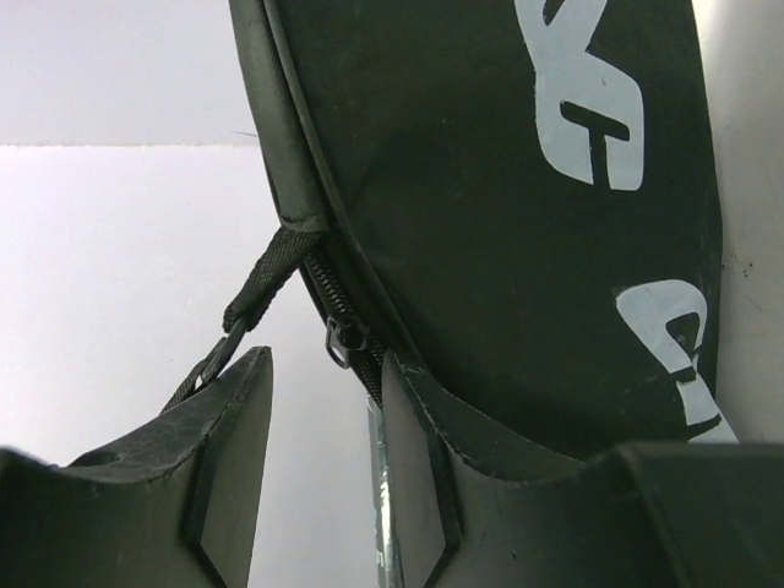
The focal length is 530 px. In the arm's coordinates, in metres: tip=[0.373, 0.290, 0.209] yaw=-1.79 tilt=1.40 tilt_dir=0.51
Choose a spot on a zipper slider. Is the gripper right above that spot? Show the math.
Zipper slider: at (346, 330)
Where the gripper would land: (361, 356)
Offset right in the picture ≈ 0.002 m
Offset up in the picture ≈ 0.008 m
Picture right, in the arm's axes = (cos(yaw), sin(yaw)) = (cos(-1.79), sin(-1.79)) = (-0.217, -0.976)
Picture up, in the arm's axes = (-sin(yaw), cos(yaw)) = (0.976, -0.217)
Move = offset right × picture right + offset up × picture up = 0.002 × (-0.217, -0.976) + 0.008 × (0.976, -0.217) = (0.007, -0.004) m
Target = tip + move = (0.373, 0.290) + (0.007, -0.004) = (0.380, 0.286) m
Distance to move = √(0.007² + (-0.004)²) = 0.008 m
Lined up (within 0.02 m)? 0.008 < 0.02, so yes
